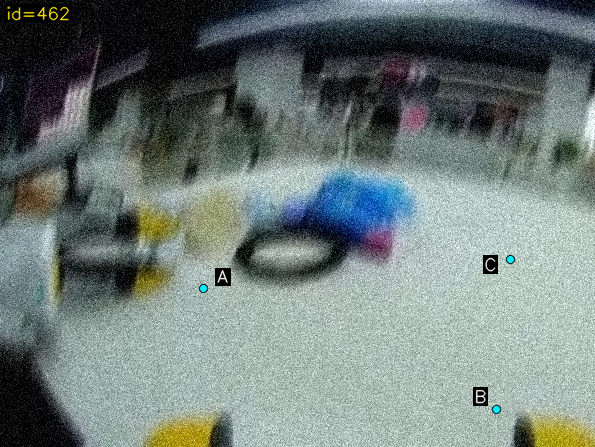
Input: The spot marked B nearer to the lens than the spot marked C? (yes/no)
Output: yes
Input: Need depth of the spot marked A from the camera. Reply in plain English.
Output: Roughly 315 millimeters from the viewpoint.
